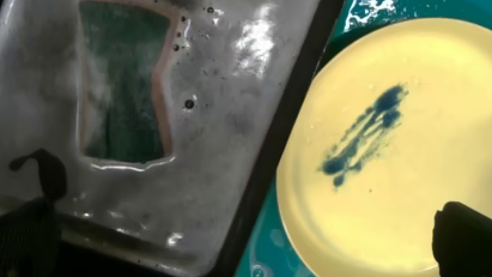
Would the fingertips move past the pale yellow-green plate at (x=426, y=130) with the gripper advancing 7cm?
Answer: Nope
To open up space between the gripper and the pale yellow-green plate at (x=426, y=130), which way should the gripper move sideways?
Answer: left
